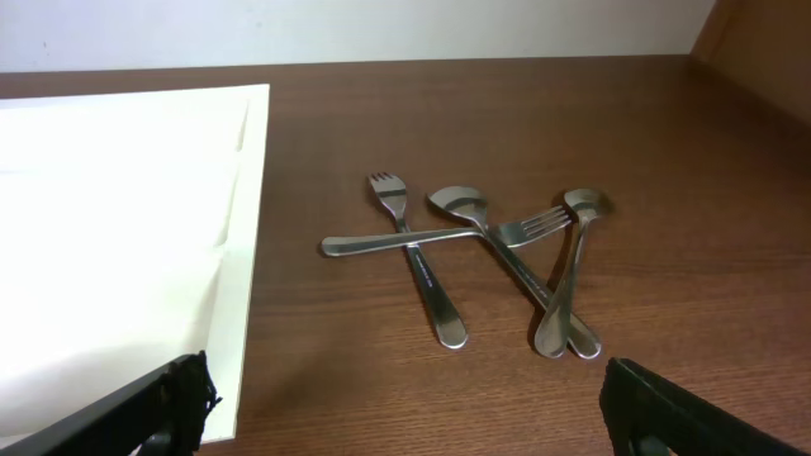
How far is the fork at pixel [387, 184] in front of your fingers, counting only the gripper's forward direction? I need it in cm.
27.1

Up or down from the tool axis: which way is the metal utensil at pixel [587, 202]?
down

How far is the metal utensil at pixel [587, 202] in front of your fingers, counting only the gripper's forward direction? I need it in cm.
25.8

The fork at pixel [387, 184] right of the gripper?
no

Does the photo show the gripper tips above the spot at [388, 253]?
no

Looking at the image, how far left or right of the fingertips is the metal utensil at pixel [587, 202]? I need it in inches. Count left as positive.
-6.2

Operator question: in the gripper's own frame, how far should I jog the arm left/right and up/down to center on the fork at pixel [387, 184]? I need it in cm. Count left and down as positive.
(1.5, 4.5)

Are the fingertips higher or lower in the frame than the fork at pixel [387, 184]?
lower

